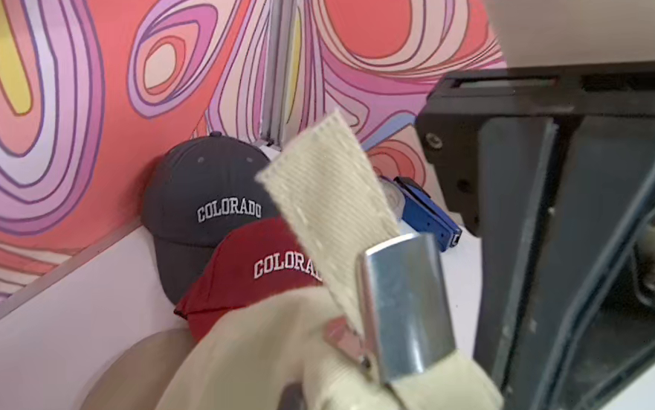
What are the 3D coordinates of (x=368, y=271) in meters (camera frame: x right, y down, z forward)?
(0.007, 0.011, 0.094)

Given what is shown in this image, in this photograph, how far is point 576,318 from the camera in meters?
0.121

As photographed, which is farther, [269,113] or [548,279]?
[269,113]

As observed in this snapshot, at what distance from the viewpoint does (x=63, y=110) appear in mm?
543

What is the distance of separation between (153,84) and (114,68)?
7.3cm

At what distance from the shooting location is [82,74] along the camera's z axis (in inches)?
21.46

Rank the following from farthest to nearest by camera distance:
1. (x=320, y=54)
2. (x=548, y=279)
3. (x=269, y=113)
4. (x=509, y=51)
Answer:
(x=269, y=113) → (x=320, y=54) → (x=509, y=51) → (x=548, y=279)

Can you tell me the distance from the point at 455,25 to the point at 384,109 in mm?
177

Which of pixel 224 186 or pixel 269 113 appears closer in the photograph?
pixel 224 186

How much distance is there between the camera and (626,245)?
0.122m

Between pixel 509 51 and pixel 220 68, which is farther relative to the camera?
pixel 220 68

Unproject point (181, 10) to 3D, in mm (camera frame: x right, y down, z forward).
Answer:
(-201, -250, 647)

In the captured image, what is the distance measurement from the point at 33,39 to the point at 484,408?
1.755ft

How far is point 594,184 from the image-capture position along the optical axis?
0.418ft

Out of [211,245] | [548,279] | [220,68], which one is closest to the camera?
[548,279]

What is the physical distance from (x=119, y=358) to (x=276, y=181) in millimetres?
449

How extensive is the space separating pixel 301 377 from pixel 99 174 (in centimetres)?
58.7

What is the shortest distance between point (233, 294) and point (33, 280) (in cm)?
26.9

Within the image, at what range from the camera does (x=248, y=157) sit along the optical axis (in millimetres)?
641

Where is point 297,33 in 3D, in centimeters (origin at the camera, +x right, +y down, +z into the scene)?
(-5.5, -28.9, 85.6)

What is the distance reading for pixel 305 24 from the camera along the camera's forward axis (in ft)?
2.763

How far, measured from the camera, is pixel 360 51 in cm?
81.3

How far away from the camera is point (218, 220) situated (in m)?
0.599
